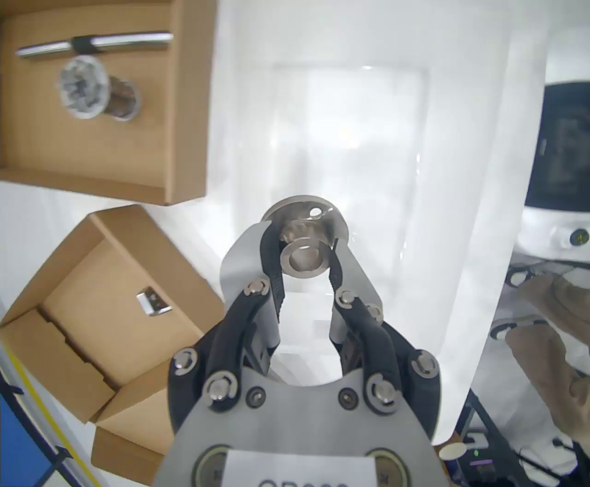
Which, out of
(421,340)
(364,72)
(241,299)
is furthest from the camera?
(421,340)

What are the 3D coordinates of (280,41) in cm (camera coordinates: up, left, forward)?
(20.6, 1.0, 21.3)

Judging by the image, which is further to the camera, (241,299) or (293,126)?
(293,126)

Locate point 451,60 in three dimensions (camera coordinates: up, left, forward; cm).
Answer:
(18.8, -16.3, 20.6)

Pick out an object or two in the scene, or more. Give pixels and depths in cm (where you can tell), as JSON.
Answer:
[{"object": "clear tray", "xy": [350, 138]}, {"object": "flanged gear", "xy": [303, 260], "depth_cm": 13.5}]

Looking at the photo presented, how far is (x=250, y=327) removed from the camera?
0.084m

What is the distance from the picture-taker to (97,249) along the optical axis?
0.955ft

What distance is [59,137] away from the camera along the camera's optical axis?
0.256 meters

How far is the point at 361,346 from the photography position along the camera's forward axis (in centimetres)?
7.4

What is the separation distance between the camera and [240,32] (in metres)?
0.212

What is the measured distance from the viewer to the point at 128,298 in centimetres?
31.4

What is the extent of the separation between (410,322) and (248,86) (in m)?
0.357

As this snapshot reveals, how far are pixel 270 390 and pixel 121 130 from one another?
0.325 m

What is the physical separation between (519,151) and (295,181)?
255mm

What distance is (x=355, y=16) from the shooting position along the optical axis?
201 millimetres

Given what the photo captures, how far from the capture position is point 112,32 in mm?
212

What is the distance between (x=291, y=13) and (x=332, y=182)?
173 millimetres
